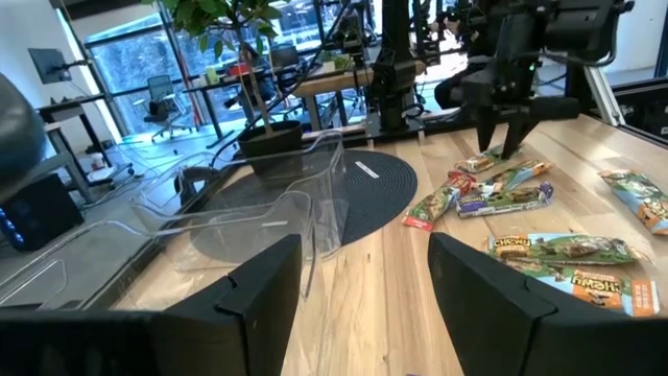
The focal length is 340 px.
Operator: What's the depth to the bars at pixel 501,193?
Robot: 0.42 metres
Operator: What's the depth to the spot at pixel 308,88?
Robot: 2.04 metres
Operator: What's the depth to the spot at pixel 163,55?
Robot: 4.58 metres
